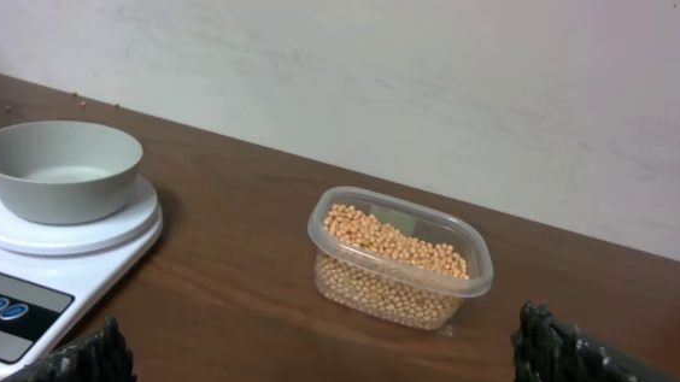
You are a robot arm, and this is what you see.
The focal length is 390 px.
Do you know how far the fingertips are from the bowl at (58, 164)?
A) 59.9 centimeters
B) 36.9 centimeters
B
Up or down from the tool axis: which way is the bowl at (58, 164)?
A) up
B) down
B
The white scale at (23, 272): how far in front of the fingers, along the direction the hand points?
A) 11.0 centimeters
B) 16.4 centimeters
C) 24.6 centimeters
B
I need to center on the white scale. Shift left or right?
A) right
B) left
B
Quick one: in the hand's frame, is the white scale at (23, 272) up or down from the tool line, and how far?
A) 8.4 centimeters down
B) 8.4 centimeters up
A
